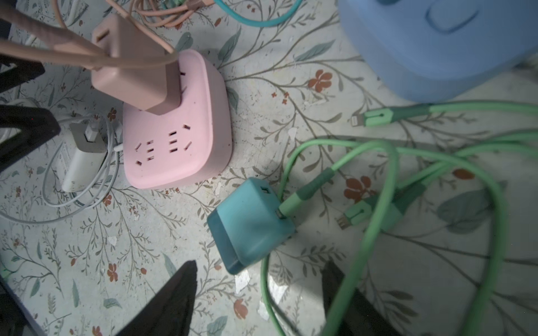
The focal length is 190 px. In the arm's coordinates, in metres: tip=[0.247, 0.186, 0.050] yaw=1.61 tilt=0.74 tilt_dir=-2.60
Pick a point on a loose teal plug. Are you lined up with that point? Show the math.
Loose teal plug: at (253, 224)
Going straight down, the gripper lands at: (280, 250)
Error right in the image ~ -0.008 m
Error up in the image ~ 0.020 m
Image right, in the arm's axes = (cos(yaw), sin(yaw)) = (cos(1.61), sin(1.61)) = (-0.039, 0.999)
Image up, in the arm's axes = (-sin(yaw), cos(yaw)) = (-0.999, -0.039)
Move = error right * image right + error up * image up = -0.008 * (-0.039, 0.999) + 0.020 * (-0.999, -0.039) = (-0.020, -0.009) m
New position = tip + move = (0.247, 0.186) + (-0.020, -0.009) = (0.227, 0.177) m
Distance to move = sqrt((-0.020)**2 + (-0.009)**2) = 0.022 m
Lined up (within 0.02 m)? 0.022 >= 0.02, so no
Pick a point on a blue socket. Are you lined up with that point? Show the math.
Blue socket: at (437, 43)
Going straight down, the gripper lands at: (280, 250)
Error right in the image ~ 0.085 m
Error up in the image ~ 0.098 m
Image right, in the arm's axes = (cos(yaw), sin(yaw)) = (cos(1.61), sin(1.61)) = (-0.039, 0.999)
Image up, in the arm's axes = (-sin(yaw), cos(yaw)) = (-0.999, -0.039)
Move = error right * image right + error up * image up = 0.085 * (-0.039, 0.999) + 0.098 * (-0.999, -0.039) = (-0.101, 0.081) m
New position = tip + move = (0.247, 0.186) + (-0.101, 0.081) = (0.146, 0.267) m
Distance to move = sqrt((-0.101)**2 + 0.081**2) = 0.129 m
Lined up (within 0.02 m)? 0.129 >= 0.02, so no
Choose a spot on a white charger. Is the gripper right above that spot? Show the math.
White charger: at (84, 157)
Going straight down, the gripper lands at: (280, 250)
Error right in the image ~ -0.204 m
Error up in the image ~ 0.075 m
Image right, in the arm's axes = (cos(yaw), sin(yaw)) = (cos(1.61), sin(1.61)) = (-0.039, 0.999)
Image up, in the arm's axes = (-sin(yaw), cos(yaw)) = (-0.999, -0.039)
Move = error right * image right + error up * image up = -0.204 * (-0.039, 0.999) + 0.075 * (-0.999, -0.039) = (-0.067, -0.207) m
New position = tip + move = (0.247, 0.186) + (-0.067, -0.207) = (0.180, -0.021) m
Distance to move = sqrt((-0.067)**2 + (-0.207)**2) = 0.218 m
Lined up (within 0.02 m)? 0.218 >= 0.02, so no
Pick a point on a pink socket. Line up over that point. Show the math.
Pink socket: at (177, 157)
Going straight down, the gripper lands at: (280, 250)
Error right in the image ~ -0.069 m
Error up in the image ~ 0.063 m
Image right, in the arm's axes = (cos(yaw), sin(yaw)) = (cos(1.61), sin(1.61)) = (-0.039, 0.999)
Image up, in the arm's axes = (-sin(yaw), cos(yaw)) = (-0.999, -0.039)
Move = error right * image right + error up * image up = -0.069 * (-0.039, 0.999) + 0.063 * (-0.999, -0.039) = (-0.060, -0.071) m
New position = tip + move = (0.247, 0.186) + (-0.060, -0.071) = (0.187, 0.115) m
Distance to move = sqrt((-0.060)**2 + (-0.071)**2) = 0.093 m
Lined up to begin with (within 0.02 m)? 0.093 >= 0.02, so no
